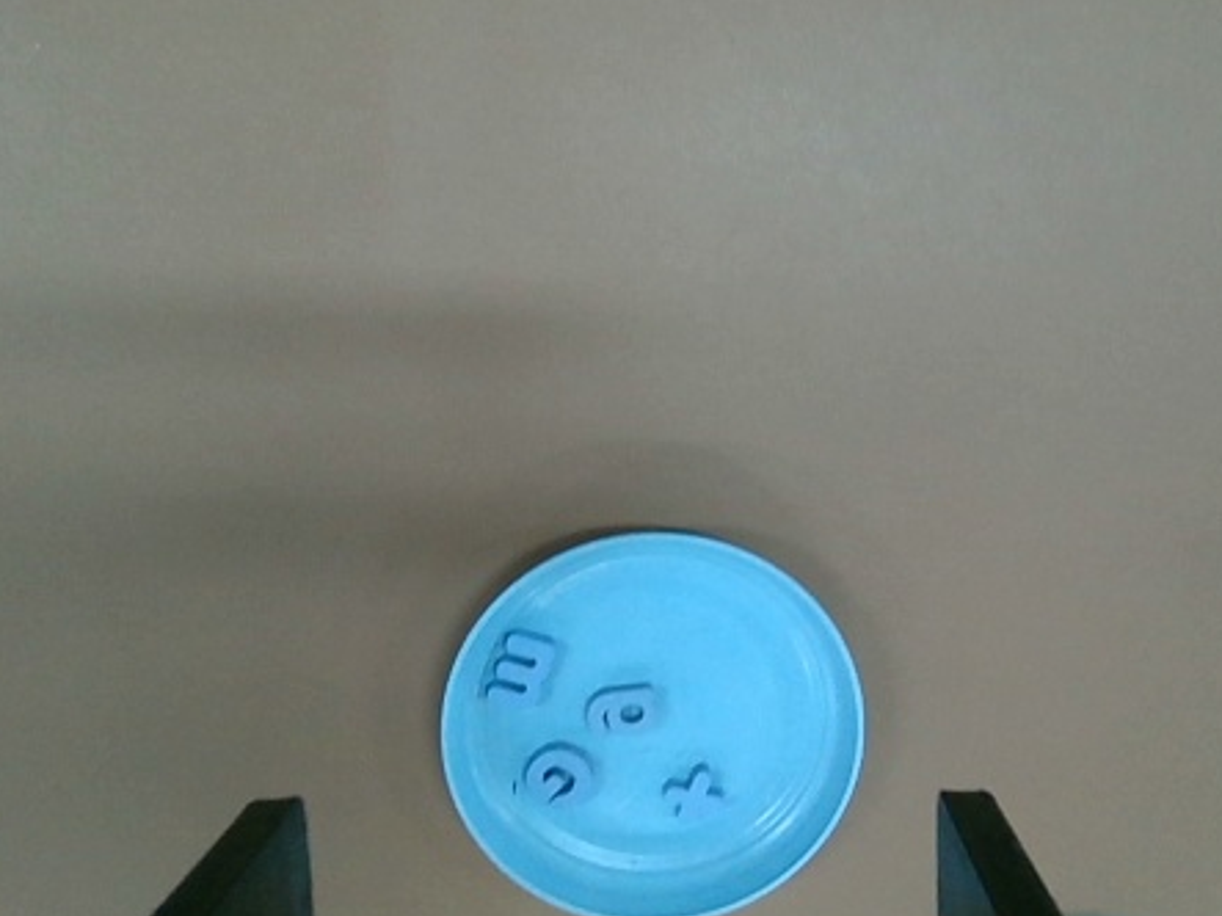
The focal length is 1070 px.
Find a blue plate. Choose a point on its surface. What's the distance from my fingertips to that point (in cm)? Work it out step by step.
Where the fingertips would meet: at (622, 812), depth ≈ 16.4 cm
Blue plate: at (652, 707), depth ≈ 51.1 cm
Forward = object depth - fingertip depth = 51.1 - 16.4 = 34.7 cm
Right of the fingertips ≈ -0.9 cm
Down from the fingertips ≈ 7.6 cm
Total distance = √(forward² + right² + down²) = √(34.7² + (-0.9)² + 7.6²) = 35.5 cm
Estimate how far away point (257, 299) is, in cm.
47.5
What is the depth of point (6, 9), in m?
0.449
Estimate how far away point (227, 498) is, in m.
0.491
